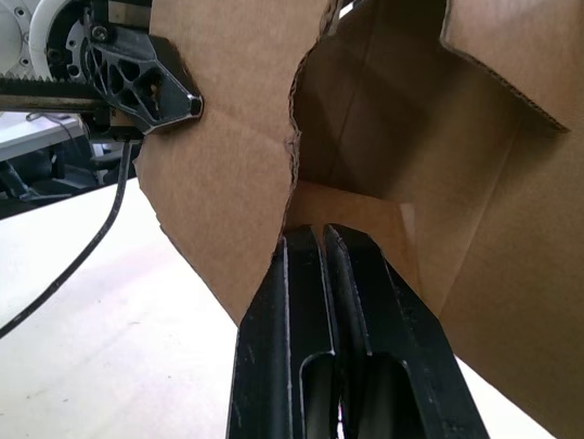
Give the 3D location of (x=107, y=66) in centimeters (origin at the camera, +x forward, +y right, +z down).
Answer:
(14.8, -6.5, -5.4)

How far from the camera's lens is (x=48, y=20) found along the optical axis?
167mm

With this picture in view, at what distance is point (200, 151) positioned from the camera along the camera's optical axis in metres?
0.118

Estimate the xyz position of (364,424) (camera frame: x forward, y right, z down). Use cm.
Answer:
(6.4, 1.1, 3.1)

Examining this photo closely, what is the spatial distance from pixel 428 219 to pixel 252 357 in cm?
8.5

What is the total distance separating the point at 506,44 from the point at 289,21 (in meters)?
0.041

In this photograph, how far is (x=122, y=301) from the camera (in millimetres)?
376

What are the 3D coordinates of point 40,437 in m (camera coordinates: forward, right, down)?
(0.269, -0.164, 0.142)

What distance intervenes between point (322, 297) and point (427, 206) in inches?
2.94

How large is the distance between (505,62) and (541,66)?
12mm

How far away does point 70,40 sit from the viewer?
17.1 centimetres

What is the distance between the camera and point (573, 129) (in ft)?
0.298

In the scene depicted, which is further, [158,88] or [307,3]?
[158,88]

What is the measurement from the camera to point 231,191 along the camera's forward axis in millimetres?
105

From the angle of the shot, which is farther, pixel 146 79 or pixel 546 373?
pixel 146 79

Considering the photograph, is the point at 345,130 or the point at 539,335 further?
the point at 345,130

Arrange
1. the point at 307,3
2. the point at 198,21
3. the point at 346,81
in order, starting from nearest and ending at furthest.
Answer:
the point at 307,3 < the point at 198,21 < the point at 346,81

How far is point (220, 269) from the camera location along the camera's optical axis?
112 mm

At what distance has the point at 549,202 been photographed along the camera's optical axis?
3.72 inches

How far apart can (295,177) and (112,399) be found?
273 mm

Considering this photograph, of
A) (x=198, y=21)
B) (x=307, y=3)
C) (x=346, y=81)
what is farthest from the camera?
(x=346, y=81)

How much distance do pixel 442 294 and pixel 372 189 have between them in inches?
1.78

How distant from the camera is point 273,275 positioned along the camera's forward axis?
0.075 meters
